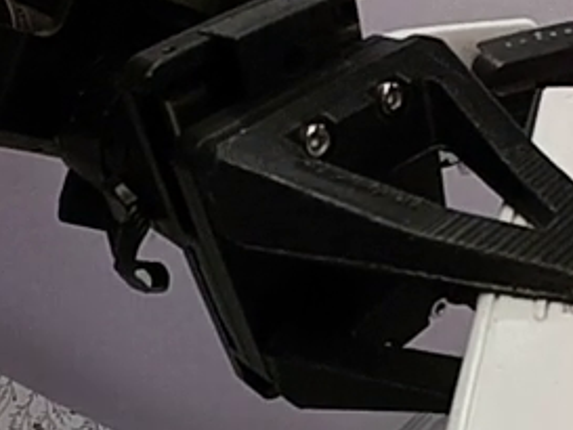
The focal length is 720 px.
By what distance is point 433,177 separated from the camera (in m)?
0.163

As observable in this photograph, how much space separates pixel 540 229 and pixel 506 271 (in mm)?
10

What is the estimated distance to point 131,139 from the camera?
0.636ft

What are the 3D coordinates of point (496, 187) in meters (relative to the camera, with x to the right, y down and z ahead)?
(0.041, -0.006, 0.136)

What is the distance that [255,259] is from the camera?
15.3 centimetres

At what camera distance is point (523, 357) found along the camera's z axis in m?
0.103

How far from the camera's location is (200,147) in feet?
0.463

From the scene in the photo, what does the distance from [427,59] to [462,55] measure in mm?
52

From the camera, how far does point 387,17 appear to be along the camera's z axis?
2.233 feet

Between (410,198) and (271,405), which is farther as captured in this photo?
(271,405)

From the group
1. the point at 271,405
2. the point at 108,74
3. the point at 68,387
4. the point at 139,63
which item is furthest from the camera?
the point at 271,405

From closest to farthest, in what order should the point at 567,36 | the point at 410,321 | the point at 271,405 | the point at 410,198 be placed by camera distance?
the point at 410,198, the point at 410,321, the point at 567,36, the point at 271,405

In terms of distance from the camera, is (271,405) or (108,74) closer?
(108,74)

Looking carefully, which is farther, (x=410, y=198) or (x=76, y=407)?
(x=76, y=407)

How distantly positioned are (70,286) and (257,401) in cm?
26.9

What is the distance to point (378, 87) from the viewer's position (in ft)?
0.485

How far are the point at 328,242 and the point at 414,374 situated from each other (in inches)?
1.63

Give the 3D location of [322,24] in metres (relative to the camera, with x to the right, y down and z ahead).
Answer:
(0.007, -0.043, 0.159)

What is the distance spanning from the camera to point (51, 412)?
0.708 m

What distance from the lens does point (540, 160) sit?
13.0cm

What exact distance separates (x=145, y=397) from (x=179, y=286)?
15.3 centimetres

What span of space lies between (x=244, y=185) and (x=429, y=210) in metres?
0.035

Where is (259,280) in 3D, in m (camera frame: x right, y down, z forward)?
(-0.006, 0.014, 0.155)
